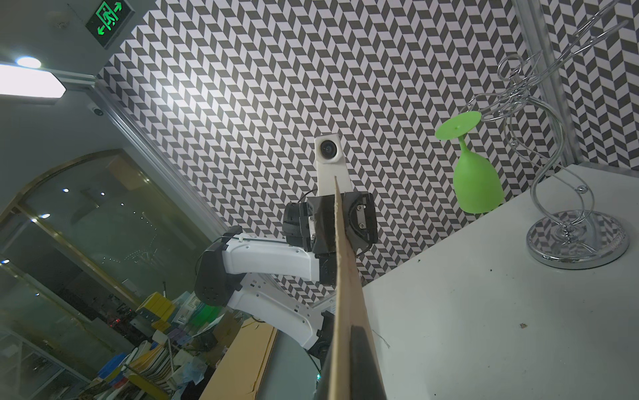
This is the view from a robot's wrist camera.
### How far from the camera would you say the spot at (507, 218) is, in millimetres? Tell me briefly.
Relative to the camera, the spot at (507, 218) sits at a depth of 598 millimetres.

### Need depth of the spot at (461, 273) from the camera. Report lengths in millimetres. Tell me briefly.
The spot at (461, 273) sits 550 millimetres from the camera.

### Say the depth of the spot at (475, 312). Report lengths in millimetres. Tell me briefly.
From the viewpoint of this photo, the spot at (475, 312) is 458 millimetres away.

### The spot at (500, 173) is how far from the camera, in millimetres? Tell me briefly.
The spot at (500, 173) sits 651 millimetres from the camera.

